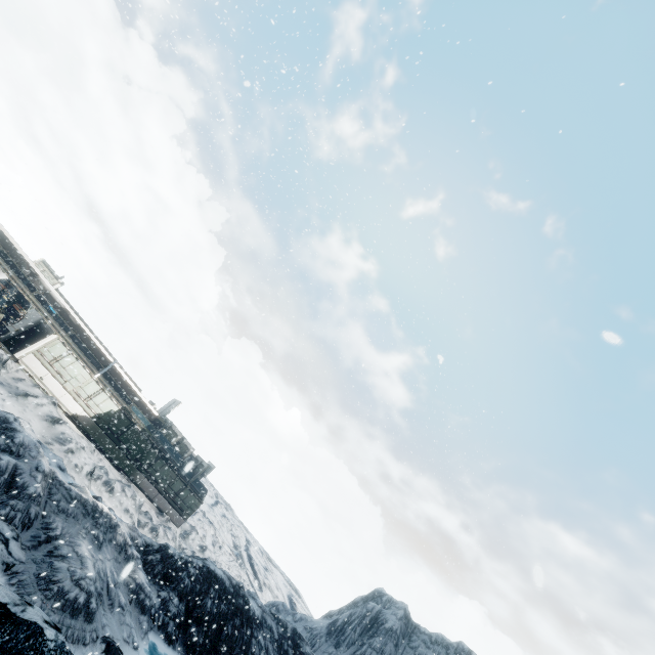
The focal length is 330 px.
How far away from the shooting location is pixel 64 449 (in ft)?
64.1

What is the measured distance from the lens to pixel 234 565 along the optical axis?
122 feet

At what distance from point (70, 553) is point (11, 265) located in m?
28.3

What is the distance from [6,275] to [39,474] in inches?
751

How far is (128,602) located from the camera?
493 inches

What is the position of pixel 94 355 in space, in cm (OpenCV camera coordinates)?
(-1913, 231, 2691)

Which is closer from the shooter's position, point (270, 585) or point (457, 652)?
point (457, 652)

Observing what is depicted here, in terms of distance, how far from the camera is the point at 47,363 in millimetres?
23578

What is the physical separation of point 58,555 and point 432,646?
112ft

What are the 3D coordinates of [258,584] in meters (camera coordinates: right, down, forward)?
(-8.69, 32.40, 41.22)

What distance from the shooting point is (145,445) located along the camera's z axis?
2691cm

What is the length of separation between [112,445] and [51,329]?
984cm

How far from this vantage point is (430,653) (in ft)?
95.2

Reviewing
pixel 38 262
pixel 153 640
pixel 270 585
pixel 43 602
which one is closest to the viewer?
pixel 43 602

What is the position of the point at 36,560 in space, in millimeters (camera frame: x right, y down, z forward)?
(-8349, 6676, 9391)

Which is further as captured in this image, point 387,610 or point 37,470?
point 387,610

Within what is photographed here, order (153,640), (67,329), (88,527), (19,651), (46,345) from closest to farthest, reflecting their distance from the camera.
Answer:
1. (19,651)
2. (88,527)
3. (153,640)
4. (46,345)
5. (67,329)

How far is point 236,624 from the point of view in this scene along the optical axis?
18.0 meters

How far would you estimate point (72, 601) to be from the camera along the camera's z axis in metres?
9.12

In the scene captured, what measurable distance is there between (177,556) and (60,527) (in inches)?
341

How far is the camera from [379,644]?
93.7 ft

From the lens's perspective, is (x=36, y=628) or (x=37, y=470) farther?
(x=37, y=470)

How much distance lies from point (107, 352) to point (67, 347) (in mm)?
7304
